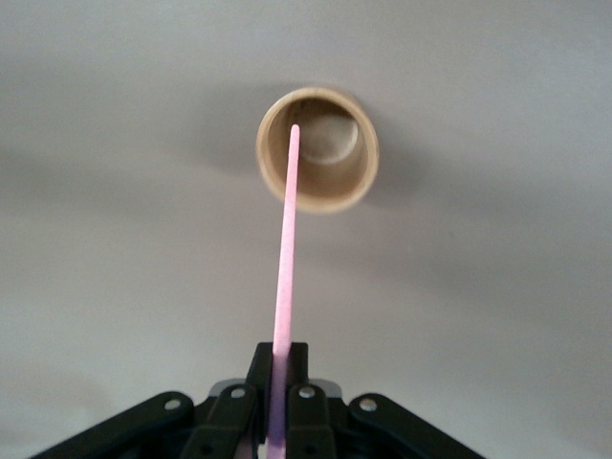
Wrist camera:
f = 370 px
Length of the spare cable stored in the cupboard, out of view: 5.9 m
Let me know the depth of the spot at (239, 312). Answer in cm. The depth is 45.4 centimeters.
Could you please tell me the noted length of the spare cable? The spare cable's noted length is 5.9 m.
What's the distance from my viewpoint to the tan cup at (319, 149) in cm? It's 35.9 centimeters away.
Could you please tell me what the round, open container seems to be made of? It seems to be made of wood.
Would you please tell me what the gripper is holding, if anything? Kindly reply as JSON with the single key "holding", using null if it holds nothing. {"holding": "pink stick"}
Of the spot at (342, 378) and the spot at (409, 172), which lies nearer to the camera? Looks like the spot at (409, 172).
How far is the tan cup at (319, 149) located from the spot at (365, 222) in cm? Approximately 9.3 centimeters.
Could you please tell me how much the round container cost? I'm afraid I can't tell its price from a photo.
